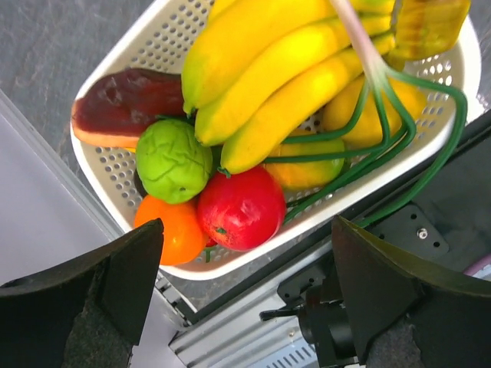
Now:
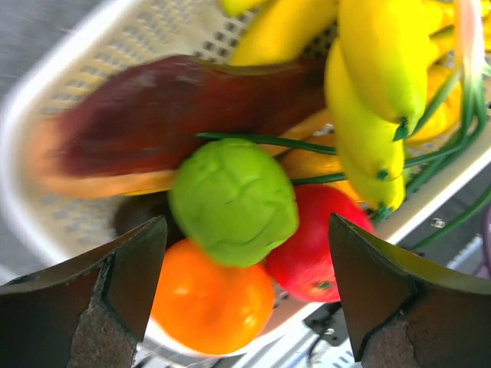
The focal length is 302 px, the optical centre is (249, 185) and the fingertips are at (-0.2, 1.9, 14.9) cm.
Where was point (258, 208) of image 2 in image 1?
[160, 160]
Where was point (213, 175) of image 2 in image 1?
[146, 139]
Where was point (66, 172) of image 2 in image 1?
[82, 128]
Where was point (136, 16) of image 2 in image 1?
[145, 44]
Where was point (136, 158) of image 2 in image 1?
[116, 125]
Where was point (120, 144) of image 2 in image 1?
[105, 116]
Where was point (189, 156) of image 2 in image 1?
[146, 128]
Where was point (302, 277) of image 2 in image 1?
[205, 220]
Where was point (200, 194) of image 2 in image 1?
[139, 149]
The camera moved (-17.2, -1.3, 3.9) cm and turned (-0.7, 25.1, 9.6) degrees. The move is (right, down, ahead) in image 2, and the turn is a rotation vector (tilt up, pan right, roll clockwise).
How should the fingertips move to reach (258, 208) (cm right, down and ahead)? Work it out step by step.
Match in image 1: (160, 160)
Lens distortion: small
With the camera's turn undone = (160, 160) rotated by (0.7, -25.1, -9.6) degrees = (-23, 181)
Shift in x = -23 - 258 = -281 px
Pixels from centre = -23 - 249 = -272 px
Depth = (focal length * move right - pixels from centre * move ahead) / shift = (302 * (-17.2) - (-272) * 3.9) / (-281) = (-5194.4 - (-1060.8)) / (-281) = -4133.6 / (-281) = 14.7 cm
Right of the camera = (x - centre x) * depth / focal length = (258 - 249) * 14.7 / 302 = 0.4 cm
Down from the camera = (y - centre y) * depth / focal length = (208 - 185) * 14.7 / 302 = 1.1 cm
Offset = (right, down, depth) - fingertips = (0.4, 1.1, 14.7) - (-0.2, 1.9, 14.9) = (0.6, -0.8, -0.2) cm
Is that point where the fingertips would close? yes
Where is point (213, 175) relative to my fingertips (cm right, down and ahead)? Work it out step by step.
Match in image 1: (146, 139)
Lens distortion: small
With the camera's turn undone = (146, 139) rotated by (0.7, -25.1, -9.6) degrees = (-52, 157)
Shift in x = -52 - 213 = -265 px
Pixels from centre = -52 - 249 = -301 px
Depth = (focal length * move right - pixels from centre * move ahead) / shift = (302 * (-17.2) - (-301) * 3.9) / (-265) = (-5194.4 - (-1173.9)) / (-265) = -4020.5 / (-265) = 15.2 cm
Right of the camera = (x - centre x) * depth / focal length = (213 - 249) * 15.2 / 302 = -1.8 cm
Down from the camera = (y - centre y) * depth / focal length = (175 - 185) * 15.2 / 302 = -0.5 cm
Offset = (right, down, depth) - fingertips = (-1.8, -0.5, 15.2) - (-0.2, 1.9, 14.9) = (-1.6, -2.4, 0.3) cm
Is that point where the fingertips would close? no
